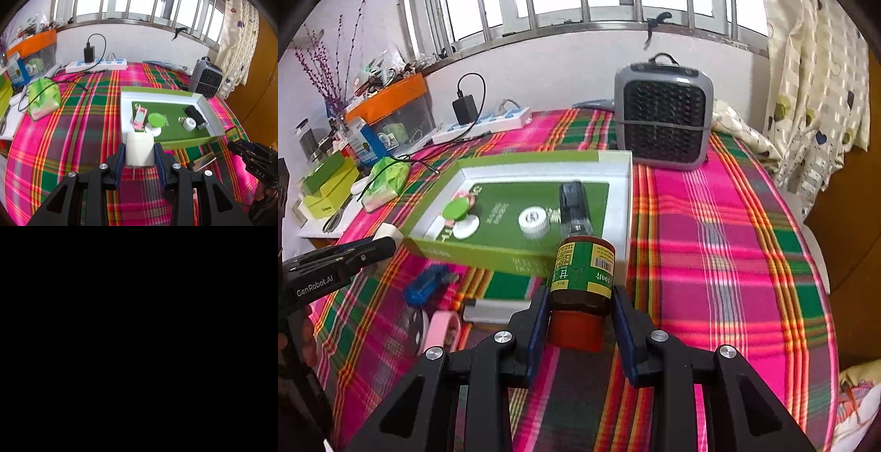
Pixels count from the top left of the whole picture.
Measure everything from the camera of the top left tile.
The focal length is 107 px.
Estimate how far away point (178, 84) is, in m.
0.37
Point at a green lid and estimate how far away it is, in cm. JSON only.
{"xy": [156, 119], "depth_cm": 18.8}
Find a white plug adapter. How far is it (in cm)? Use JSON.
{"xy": [139, 150], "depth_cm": 11.1}
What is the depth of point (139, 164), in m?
0.10
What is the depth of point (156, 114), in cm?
19.6
